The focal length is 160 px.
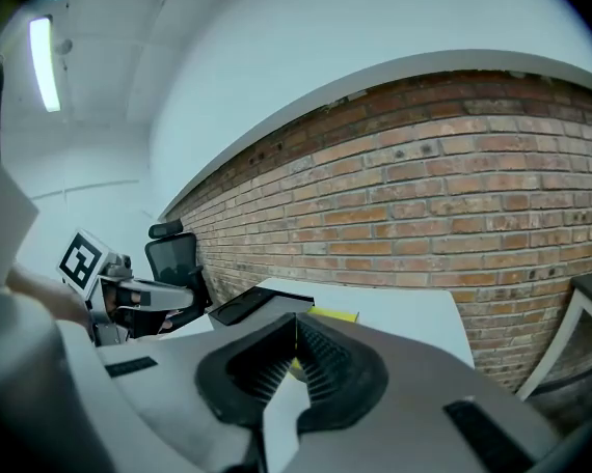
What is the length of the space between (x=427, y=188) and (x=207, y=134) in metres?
1.01

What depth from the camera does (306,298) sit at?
0.43 metres

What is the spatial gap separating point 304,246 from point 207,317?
1.579 ft

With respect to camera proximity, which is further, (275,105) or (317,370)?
(275,105)

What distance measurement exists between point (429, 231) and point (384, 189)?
19.1 centimetres

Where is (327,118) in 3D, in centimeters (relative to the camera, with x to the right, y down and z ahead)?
(11.3, -42.9, 48.3)

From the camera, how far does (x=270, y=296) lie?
0.48 metres

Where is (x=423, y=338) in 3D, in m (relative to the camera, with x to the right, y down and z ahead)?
(0.287, 0.234, 0.259)

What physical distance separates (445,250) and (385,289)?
237 mm

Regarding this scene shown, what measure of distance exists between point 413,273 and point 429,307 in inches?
4.92

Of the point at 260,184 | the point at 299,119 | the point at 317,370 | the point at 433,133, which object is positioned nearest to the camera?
the point at 317,370

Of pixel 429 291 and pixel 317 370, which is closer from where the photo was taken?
pixel 317 370

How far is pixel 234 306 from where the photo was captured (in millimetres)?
439

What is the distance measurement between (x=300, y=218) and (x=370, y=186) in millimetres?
299

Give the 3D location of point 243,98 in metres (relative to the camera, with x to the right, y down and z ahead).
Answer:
(-0.221, -0.572, 0.505)

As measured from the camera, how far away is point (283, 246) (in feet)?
2.42

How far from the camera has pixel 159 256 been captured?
1152mm

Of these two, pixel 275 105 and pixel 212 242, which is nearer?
pixel 275 105

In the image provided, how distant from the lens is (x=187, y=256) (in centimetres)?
125.8

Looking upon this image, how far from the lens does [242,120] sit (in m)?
0.53

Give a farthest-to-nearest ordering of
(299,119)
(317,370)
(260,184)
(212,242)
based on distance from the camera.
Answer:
(212,242), (260,184), (299,119), (317,370)

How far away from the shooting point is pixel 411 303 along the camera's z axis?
0.39 m

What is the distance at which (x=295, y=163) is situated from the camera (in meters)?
0.60
